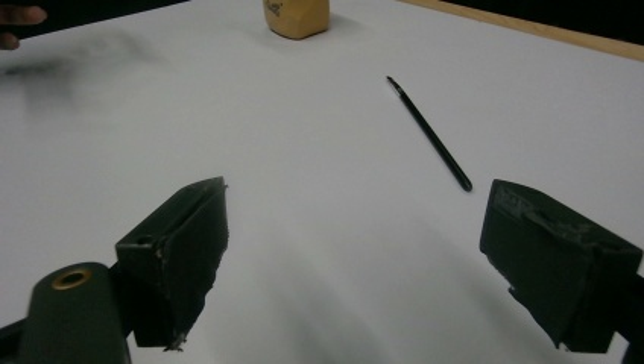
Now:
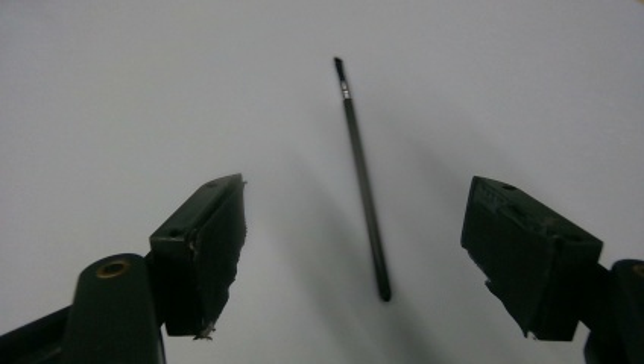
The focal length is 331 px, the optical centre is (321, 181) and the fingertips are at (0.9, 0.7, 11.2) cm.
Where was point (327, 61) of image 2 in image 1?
[380, 78]
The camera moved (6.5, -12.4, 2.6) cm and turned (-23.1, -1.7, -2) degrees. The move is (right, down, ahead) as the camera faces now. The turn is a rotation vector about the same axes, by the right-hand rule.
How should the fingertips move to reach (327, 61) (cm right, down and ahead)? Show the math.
Match in image 1: (380, 78)
Lens distortion: small
Corrected for the turn = (380, 78) rotated by (23.1, 1.7, 2) degrees = (414, -99)
Disparity in y = -99 − 61 = -160 px
Pixels from centre = -99 − 181 = -280 px
Depth = (focal length × move down − pixels from centre × move ahead) ÷ disparity = (331 × (-12.4) − (-280) × 2.6) ÷ (-160) = (-4104.4 − (-728)) ÷ (-160) = -3376.4 ÷ (-160) = 21.1 cm
Right of the camera = (x − centre x) × depth ÷ focal length = (327 − 321) × 21.1 ÷ 331 = 0.4 cm
Down from the camera = (y − centre y) × depth ÷ focal length = (61 − 181) × 21.1 ÷ 331 = -7.6 cm
Offset = (right, down, depth) − fingertips = (0.4, -7.6, 21.1) − (0.9, 0.7, 11.2) = (-0.5, -8.3, 9.9) cm
Between the fingers? no
